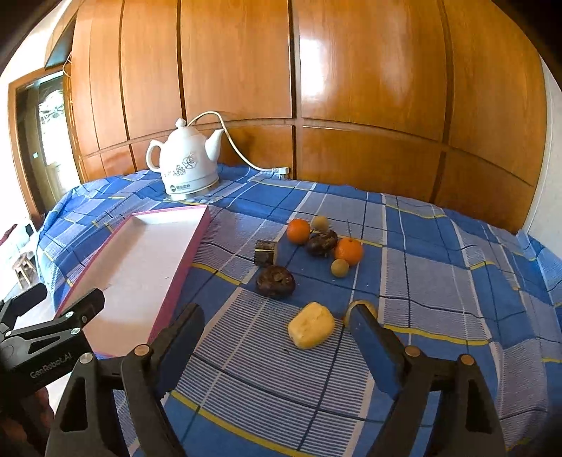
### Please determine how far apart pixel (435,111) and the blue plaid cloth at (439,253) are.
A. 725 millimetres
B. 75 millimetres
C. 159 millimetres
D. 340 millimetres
D. 340 millimetres

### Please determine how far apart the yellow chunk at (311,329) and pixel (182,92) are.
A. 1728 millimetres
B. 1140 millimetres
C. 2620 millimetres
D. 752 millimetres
D. 752 millimetres

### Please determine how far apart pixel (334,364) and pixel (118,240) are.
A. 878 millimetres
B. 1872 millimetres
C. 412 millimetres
C. 412 millimetres

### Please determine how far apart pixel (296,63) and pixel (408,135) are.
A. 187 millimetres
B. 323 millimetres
B. 323 millimetres

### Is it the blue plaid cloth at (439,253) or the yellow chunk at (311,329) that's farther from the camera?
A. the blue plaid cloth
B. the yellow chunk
A. the blue plaid cloth

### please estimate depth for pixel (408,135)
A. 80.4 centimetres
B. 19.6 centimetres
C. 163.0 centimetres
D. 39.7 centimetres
D. 39.7 centimetres

